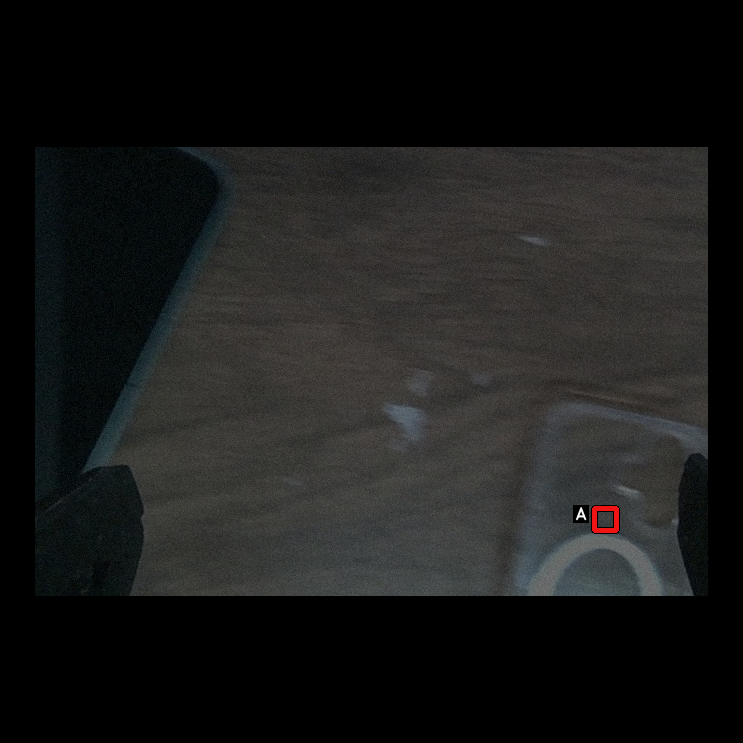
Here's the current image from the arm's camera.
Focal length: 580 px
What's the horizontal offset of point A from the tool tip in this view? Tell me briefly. About 8.0 centimeters right, I think.
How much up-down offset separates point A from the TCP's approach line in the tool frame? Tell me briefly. 11.1 centimeters down in the wrist view.
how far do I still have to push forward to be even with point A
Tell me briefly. 9.9 centimeters.
